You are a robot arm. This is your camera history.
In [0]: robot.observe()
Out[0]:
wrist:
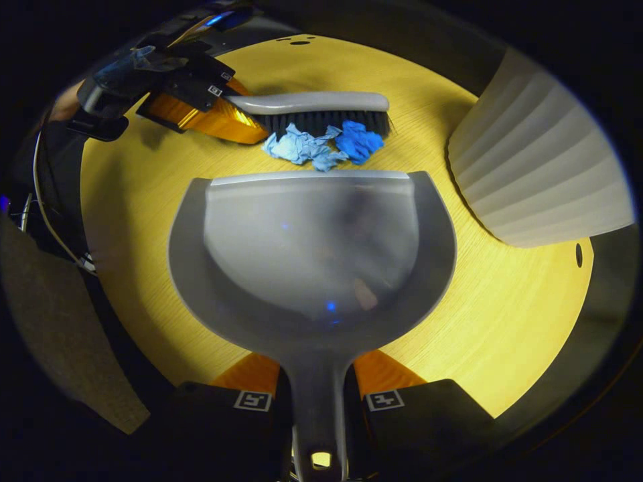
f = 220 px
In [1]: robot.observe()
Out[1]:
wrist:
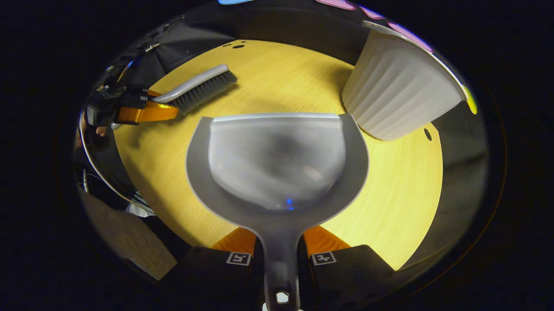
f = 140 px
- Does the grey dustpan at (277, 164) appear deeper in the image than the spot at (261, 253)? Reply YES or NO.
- YES
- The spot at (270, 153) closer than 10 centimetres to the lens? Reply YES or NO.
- NO
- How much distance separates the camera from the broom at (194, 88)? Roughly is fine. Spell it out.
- sixteen centimetres
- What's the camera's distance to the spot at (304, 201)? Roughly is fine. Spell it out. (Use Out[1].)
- fifteen centimetres
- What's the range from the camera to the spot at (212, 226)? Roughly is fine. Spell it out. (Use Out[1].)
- fifteen centimetres
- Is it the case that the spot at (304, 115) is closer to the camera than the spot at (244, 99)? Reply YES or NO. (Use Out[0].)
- NO
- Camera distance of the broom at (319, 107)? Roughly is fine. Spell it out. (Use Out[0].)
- fifteen centimetres
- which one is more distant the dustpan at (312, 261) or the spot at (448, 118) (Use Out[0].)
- the spot at (448, 118)
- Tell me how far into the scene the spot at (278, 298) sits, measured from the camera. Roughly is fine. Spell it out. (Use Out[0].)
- fifteen centimetres
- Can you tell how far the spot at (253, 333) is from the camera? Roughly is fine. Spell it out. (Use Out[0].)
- twelve centimetres
